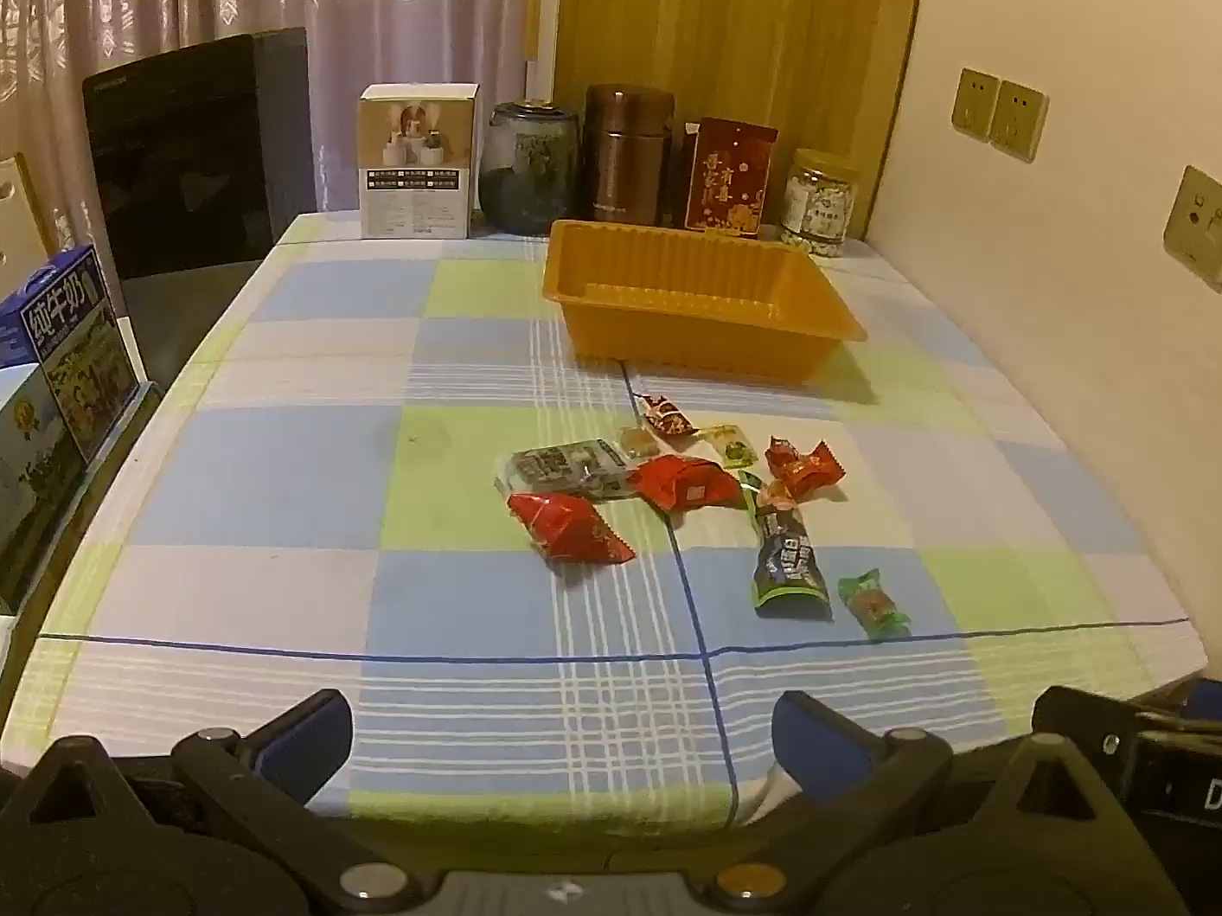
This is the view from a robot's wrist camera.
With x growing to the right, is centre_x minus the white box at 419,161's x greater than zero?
Yes

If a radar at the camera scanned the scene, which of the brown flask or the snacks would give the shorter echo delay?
The snacks

